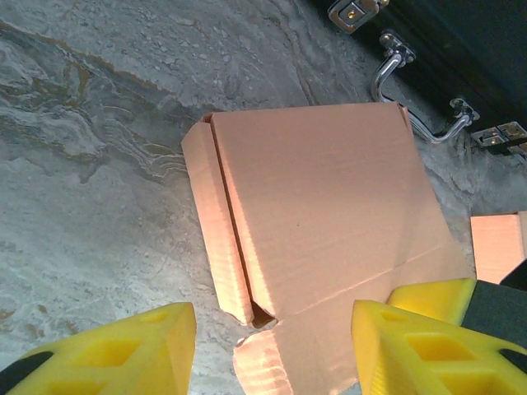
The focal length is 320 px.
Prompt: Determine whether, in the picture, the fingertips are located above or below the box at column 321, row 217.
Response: below

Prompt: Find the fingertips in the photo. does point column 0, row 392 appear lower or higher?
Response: lower

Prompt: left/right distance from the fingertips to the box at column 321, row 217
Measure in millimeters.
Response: right by 26 millimeters

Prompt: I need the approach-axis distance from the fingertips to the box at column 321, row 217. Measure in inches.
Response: 3.1 inches

